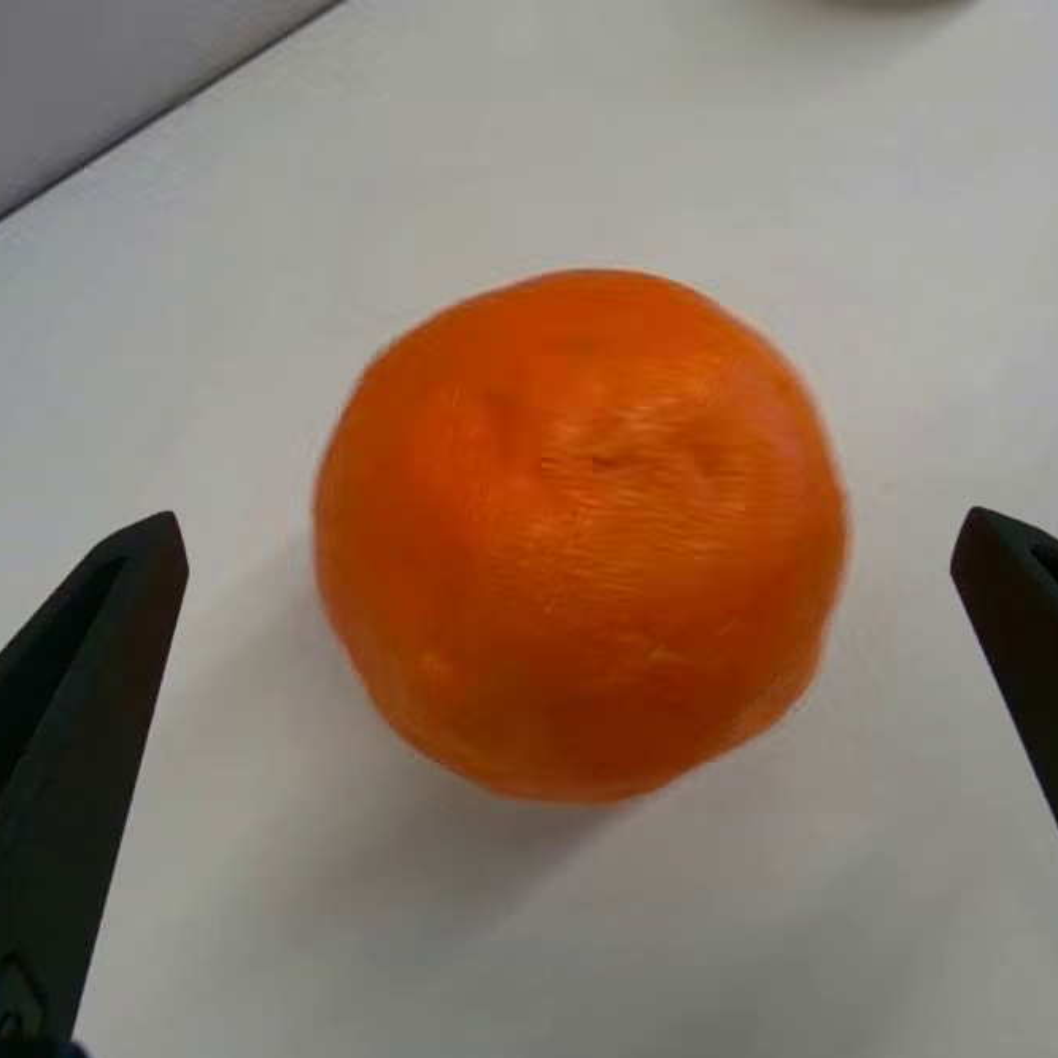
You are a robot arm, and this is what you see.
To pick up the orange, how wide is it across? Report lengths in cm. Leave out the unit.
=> 7.1
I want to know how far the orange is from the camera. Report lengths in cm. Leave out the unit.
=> 12.0
